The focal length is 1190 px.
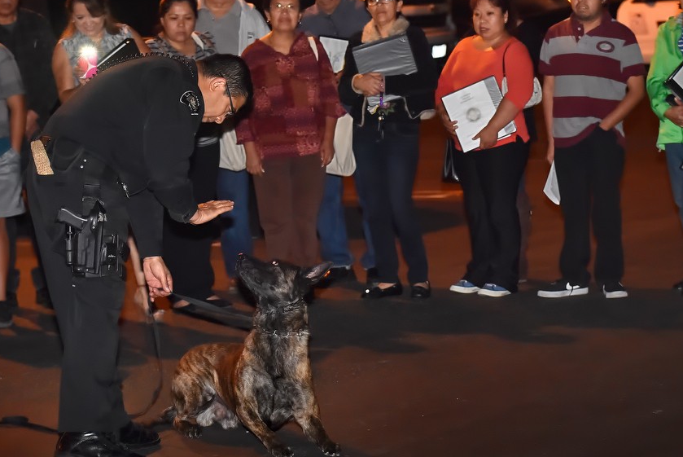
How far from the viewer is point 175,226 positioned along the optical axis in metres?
7.66

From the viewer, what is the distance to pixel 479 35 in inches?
298

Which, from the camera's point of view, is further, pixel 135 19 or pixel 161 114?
pixel 135 19

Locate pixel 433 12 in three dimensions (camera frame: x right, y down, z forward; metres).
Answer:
(1.28, -3.01, 16.55)

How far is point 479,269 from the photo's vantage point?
797cm

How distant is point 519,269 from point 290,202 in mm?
1688

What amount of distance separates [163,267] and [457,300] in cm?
318

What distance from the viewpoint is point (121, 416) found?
5.35m

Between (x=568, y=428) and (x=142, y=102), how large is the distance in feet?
7.97

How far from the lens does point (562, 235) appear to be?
30.9 feet

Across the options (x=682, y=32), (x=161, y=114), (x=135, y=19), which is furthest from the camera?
(x=135, y=19)

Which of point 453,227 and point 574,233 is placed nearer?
point 574,233

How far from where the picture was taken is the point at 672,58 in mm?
7601

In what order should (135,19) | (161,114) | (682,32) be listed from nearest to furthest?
(161,114) → (682,32) → (135,19)

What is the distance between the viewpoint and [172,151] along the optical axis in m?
4.83

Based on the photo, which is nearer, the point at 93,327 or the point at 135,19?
the point at 93,327

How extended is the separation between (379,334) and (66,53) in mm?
2620

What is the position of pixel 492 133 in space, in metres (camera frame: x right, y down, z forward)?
(0.95, -0.60, 7.46)

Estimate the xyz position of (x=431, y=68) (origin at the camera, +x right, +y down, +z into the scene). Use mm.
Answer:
(579, -1031, 7674)

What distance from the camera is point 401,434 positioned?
18.1 feet

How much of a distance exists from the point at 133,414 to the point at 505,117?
2.98m

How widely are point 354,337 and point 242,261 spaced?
1.92m

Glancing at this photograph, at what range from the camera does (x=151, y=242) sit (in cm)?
503
